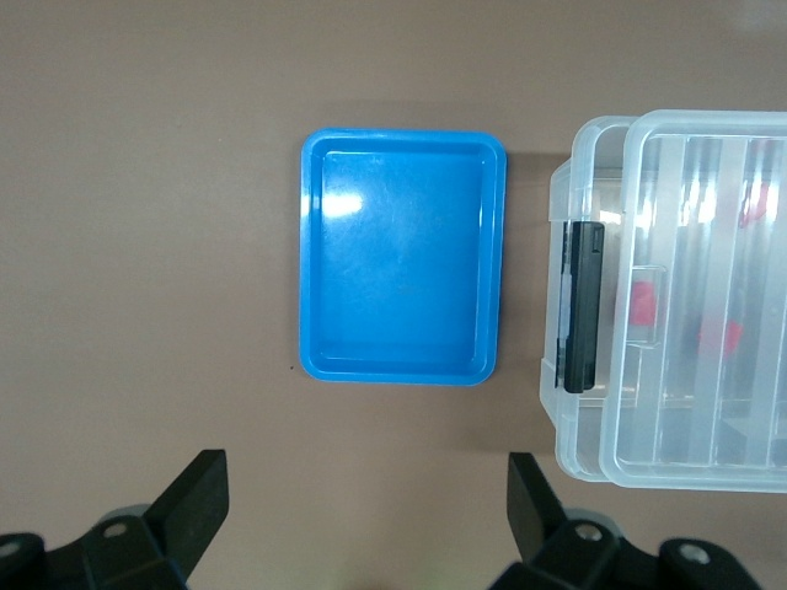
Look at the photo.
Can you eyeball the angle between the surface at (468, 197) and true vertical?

approximately 90 degrees

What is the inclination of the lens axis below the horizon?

approximately 83 degrees

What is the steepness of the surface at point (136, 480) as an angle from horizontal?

approximately 0 degrees

